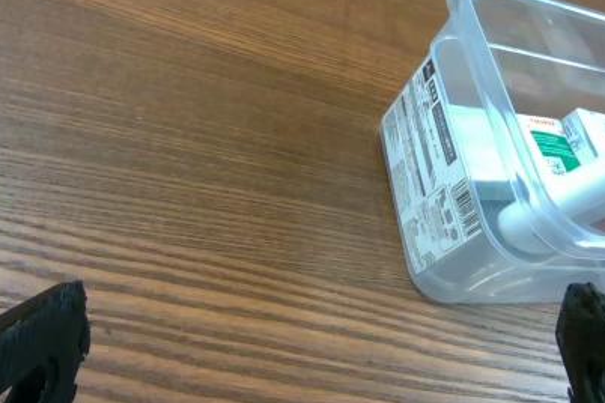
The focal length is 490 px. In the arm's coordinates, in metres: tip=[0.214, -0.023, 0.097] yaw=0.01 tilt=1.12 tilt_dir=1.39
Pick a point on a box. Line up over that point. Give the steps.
Box: pixel (491, 72)
Where the gripper would land: (210, 389)
Gap right in the picture ≈ 0.074 m
Gap up in the picture ≈ 0.100 m
Picture right, in the arm's axes = (cos(yaw), sin(yaw)) = (cos(0.01), sin(0.01)) = (1.000, 0.010)
Picture up, in the arm's axes = (-sin(yaw), cos(yaw)) = (-0.010, 1.000)
Move = gap right * picture right + gap up * picture up = 0.074 * (1.000, 0.010) + 0.100 * (-0.010, 1.000) = (0.073, 0.101) m
Goal = tip + move = (0.214, -0.023) + (0.073, 0.101) = (0.287, 0.078) m
Distance to move = sqrt(0.073^2 + 0.101^2) = 0.125 m
Lined up before moving (within 0.02 m)? 0.125 >= 0.02, so no
